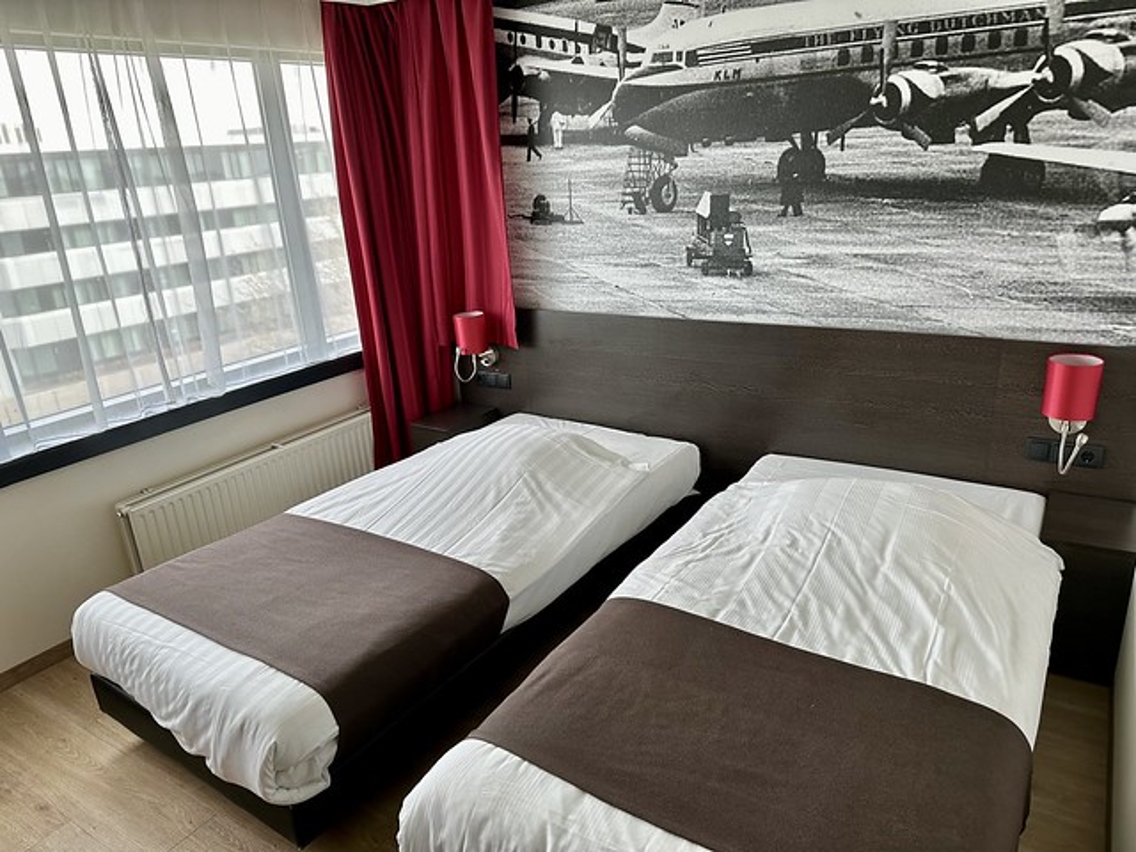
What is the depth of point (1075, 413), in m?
2.33
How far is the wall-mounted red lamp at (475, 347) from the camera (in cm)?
352.1
